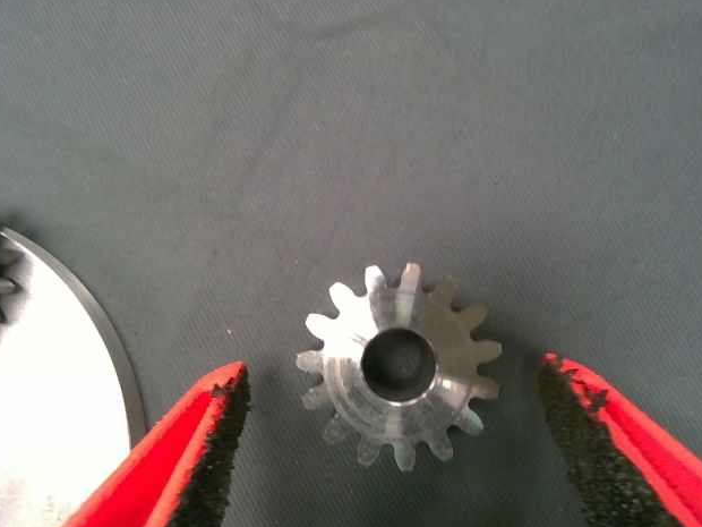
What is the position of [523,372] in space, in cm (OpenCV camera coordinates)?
(4.3, 2.7, 10.8)

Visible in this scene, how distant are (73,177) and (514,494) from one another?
14.1 cm

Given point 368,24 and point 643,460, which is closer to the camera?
point 643,460

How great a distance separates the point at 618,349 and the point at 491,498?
0.05 m

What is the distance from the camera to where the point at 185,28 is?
0.12m

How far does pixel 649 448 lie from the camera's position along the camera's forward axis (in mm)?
65

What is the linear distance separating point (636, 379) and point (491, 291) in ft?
0.14

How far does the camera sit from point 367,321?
10.3 centimetres

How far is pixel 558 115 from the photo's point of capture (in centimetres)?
11.4

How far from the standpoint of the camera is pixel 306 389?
0.11 m

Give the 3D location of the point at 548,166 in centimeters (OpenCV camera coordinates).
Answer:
(5.2, -2.6, 11.3)

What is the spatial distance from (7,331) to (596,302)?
14.8cm

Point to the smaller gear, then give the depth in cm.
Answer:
(399, 363), 10.5 cm

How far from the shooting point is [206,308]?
113mm

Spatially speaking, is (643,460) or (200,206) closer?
(643,460)

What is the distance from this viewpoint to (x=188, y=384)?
11.2 cm

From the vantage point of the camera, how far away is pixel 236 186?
0.12 m
